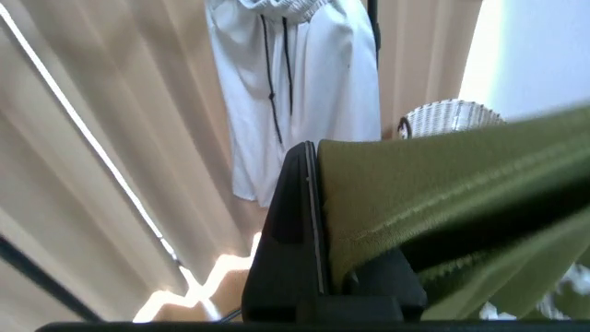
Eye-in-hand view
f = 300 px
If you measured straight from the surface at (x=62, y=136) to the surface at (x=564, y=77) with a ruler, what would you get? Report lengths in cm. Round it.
Around 155 centimeters, point to point.

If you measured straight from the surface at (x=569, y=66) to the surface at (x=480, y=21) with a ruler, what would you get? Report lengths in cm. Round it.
Around 32 centimeters, point to point.

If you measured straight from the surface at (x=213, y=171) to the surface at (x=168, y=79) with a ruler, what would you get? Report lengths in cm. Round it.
Around 31 centimeters, point to point.

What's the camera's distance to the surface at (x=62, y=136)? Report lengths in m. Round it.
About 0.73 meters from the camera.

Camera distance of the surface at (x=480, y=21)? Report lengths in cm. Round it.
That's 111 centimeters.

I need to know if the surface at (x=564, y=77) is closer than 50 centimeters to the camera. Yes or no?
no

